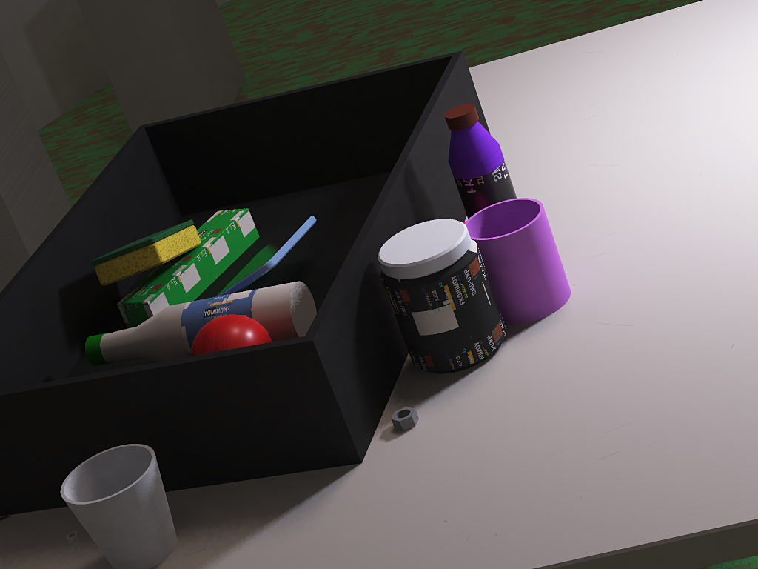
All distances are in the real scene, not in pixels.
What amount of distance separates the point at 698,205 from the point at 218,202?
2.070ft

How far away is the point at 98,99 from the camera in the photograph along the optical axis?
223.94 inches

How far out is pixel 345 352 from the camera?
1.461 m

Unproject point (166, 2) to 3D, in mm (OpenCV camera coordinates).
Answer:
(-578, -765, 4803)

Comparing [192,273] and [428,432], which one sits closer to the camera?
[428,432]

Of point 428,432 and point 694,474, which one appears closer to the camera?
point 694,474

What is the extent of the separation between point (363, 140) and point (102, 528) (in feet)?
2.337

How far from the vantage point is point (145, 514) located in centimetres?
139.6

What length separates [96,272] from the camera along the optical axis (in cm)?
179.7

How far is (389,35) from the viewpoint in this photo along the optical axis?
17.275ft

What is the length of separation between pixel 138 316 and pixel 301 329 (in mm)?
234

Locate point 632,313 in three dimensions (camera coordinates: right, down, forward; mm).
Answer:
(218, 25, 1523)

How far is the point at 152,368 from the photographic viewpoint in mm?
1456

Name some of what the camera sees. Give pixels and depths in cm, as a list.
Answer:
- cup (126,514): 138.6 cm
- bottle (187,319): 167.9 cm

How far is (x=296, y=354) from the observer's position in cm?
141.4

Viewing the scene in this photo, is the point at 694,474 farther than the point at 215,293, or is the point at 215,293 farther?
the point at 215,293

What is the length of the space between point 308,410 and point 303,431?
22 mm

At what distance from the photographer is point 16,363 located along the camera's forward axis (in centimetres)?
171.2
